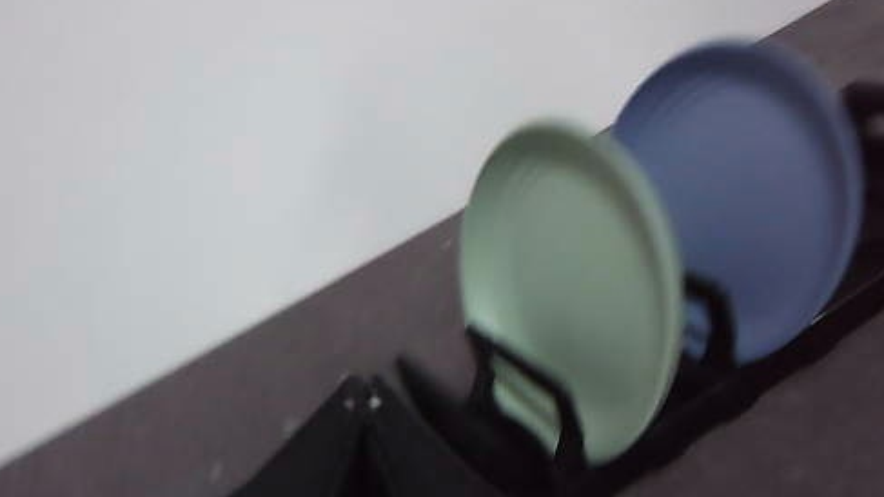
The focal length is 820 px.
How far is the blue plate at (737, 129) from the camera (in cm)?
48.8
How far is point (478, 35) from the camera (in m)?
0.82
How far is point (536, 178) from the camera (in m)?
0.51
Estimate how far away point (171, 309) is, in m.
0.77
